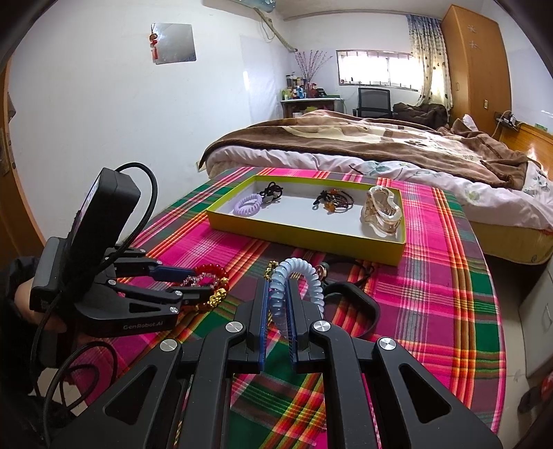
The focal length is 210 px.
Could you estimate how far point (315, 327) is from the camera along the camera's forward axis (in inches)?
3.09

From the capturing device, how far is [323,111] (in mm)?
1811

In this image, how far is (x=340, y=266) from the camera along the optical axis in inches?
9.23

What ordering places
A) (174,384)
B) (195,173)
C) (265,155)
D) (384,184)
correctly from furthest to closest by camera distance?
(195,173), (265,155), (384,184), (174,384)

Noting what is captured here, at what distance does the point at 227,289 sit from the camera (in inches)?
8.79

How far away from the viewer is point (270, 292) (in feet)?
0.38

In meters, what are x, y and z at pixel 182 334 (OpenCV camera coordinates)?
(-0.092, 0.102, 0.179)

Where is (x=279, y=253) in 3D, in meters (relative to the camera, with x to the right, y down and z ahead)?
(0.005, 0.027, 0.267)

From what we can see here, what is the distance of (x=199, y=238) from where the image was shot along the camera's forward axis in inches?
12.41

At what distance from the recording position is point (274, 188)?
373mm

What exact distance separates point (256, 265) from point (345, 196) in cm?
20.1

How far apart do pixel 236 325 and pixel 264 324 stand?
0.040 ft

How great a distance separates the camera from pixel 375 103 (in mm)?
2107

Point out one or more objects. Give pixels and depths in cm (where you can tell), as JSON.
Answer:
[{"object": "tray", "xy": [311, 238], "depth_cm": 25.0}, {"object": "pale blue coil hair tie", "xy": [297, 280]}]

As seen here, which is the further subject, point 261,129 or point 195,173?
point 195,173

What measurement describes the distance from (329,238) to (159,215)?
0.35 metres

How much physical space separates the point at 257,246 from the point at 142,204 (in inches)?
53.41
